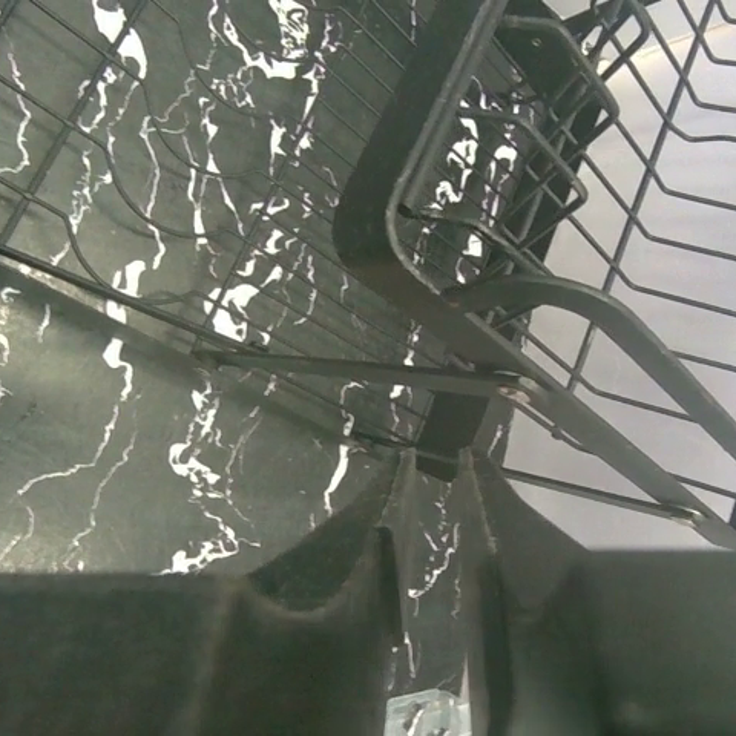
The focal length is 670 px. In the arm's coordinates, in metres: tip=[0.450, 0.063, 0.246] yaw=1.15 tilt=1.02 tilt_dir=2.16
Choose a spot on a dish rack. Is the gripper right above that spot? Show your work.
Dish rack: at (413, 149)
Going straight down, the gripper lands at: (119, 389)
Gap right in the picture: about -0.015 m, ignoring height (the point only appears right of the landing spot because of the viewpoint)
Gap up in the picture: about 0.060 m
Picture right, in the arm's axes = (cos(yaw), sin(yaw)) = (cos(1.15), sin(1.15)) = (0.408, 0.913)
Picture up, in the arm's axes = (-sin(yaw), cos(yaw)) = (-0.913, 0.408)
Move = gap right * picture right + gap up * picture up = -0.015 * (0.408, 0.913) + 0.060 * (-0.913, 0.408) = (-0.061, 0.011) m
Goal = tip + move = (0.450, 0.063) + (-0.061, 0.011) = (0.389, 0.074) m
Distance to move = sqrt((-0.061)^2 + 0.011^2) = 0.062 m
Lined up (within 0.02 m)? 0.062 >= 0.02, so no
